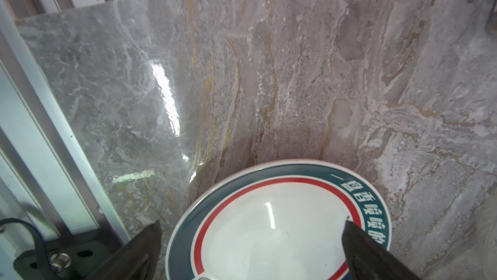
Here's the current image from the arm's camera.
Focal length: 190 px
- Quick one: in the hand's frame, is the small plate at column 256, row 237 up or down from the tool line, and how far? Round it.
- down 6 cm
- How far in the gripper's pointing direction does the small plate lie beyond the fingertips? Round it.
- 4 cm
